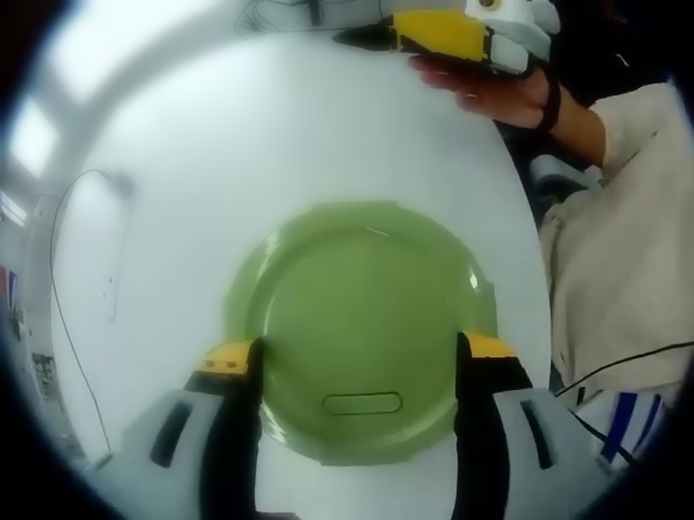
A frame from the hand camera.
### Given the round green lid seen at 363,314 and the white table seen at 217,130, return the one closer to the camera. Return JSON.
{"result": "round green lid"}

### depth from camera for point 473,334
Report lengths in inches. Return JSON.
{"result_in": 4.1}

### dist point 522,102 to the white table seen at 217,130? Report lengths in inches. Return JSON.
{"result_in": 14.9}

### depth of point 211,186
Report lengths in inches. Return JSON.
{"result_in": 9.1}

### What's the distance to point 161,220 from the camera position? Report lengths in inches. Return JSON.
{"result_in": 8.7}

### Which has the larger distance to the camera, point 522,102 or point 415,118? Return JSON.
{"result": "point 415,118"}

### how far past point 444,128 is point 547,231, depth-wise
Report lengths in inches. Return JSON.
{"result_in": 3.0}

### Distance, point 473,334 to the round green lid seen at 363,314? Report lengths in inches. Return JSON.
{"result_in": 2.4}

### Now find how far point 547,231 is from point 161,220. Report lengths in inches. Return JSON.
{"result_in": 25.2}

